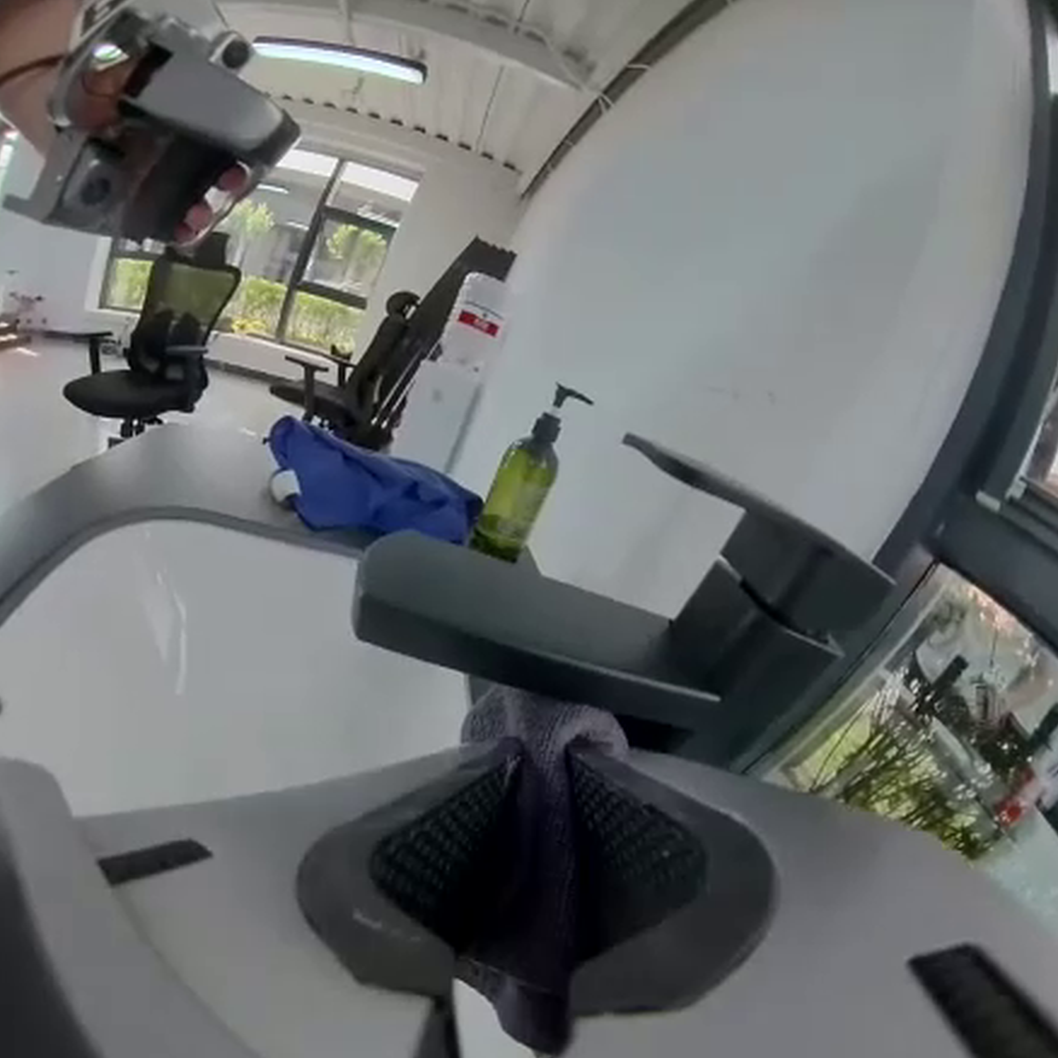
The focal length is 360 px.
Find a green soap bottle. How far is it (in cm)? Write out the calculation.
Pixel: (522, 491)
Edges: (501, 459), (554, 482)
Span in the image = √((554 - 501)² + (482 - 459)²) = 58 px
Physical span ≈ 6.0 cm
Depth = focal length × physical span / span in the image = 360 × 6.0 / 58 = 37.2 cm
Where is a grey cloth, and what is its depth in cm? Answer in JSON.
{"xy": [532, 839], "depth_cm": 9.7}
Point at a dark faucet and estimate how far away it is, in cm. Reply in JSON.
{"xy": [532, 621], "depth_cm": 10.0}
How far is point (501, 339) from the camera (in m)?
1.568
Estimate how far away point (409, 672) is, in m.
0.230
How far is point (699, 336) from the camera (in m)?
0.394
